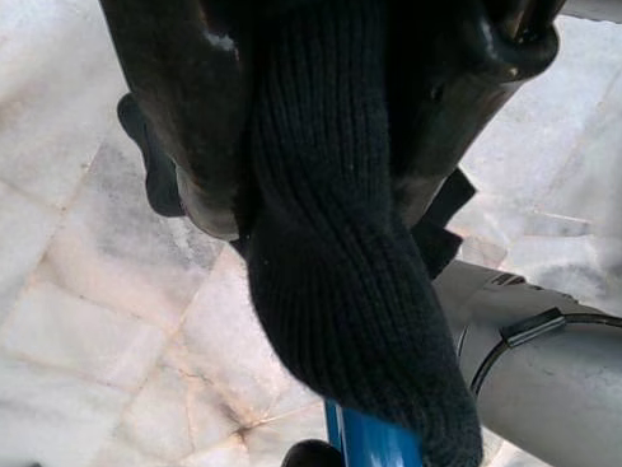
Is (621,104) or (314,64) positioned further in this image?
(621,104)

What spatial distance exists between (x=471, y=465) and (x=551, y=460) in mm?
223

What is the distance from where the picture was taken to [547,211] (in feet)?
3.21

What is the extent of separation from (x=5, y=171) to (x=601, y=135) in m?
1.00

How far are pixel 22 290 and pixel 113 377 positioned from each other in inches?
8.50

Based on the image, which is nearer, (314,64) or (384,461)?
(314,64)

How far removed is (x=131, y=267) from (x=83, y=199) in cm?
13.3

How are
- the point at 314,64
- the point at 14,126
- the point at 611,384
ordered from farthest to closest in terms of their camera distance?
the point at 14,126
the point at 611,384
the point at 314,64

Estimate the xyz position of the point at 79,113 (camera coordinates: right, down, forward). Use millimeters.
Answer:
(-343, -178, 747)

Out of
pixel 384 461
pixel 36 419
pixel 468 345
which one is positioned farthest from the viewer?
pixel 36 419

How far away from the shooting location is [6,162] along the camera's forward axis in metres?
0.74

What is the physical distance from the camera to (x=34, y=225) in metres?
0.78

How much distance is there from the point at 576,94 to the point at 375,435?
3.243 feet

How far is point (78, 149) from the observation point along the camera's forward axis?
76.0 cm

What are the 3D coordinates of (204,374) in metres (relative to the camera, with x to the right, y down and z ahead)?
(-0.195, 0.257, 0.917)

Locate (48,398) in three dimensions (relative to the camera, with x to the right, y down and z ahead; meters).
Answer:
(-0.460, 0.290, 0.863)

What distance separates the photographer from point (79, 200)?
781 millimetres

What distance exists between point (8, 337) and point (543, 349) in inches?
33.26

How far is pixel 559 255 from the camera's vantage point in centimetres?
101.4

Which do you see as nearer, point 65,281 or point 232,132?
point 232,132

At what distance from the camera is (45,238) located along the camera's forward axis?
0.79m

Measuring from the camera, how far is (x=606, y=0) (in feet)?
0.94

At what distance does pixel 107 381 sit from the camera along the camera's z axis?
0.88 metres
